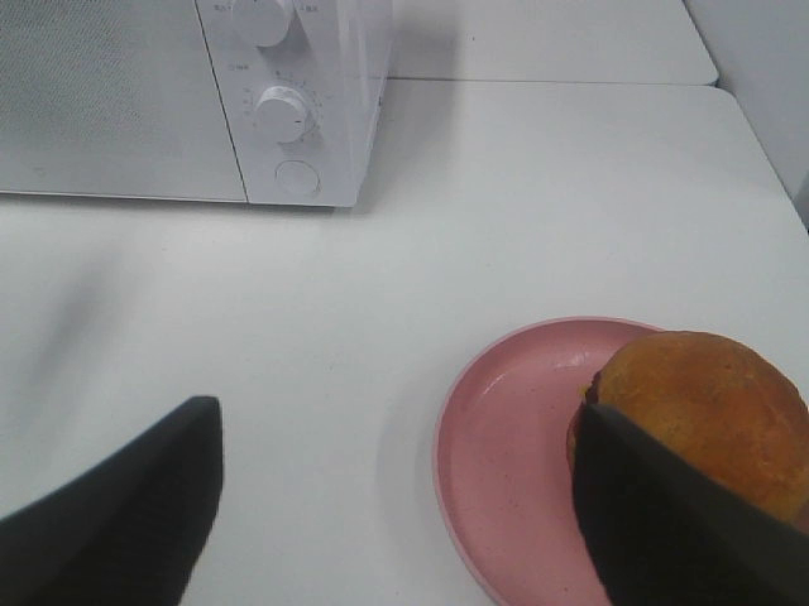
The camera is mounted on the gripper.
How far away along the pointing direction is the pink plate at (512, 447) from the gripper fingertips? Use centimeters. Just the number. 20.9
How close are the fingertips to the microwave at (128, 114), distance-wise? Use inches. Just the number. 17.2
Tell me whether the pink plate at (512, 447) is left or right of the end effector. right
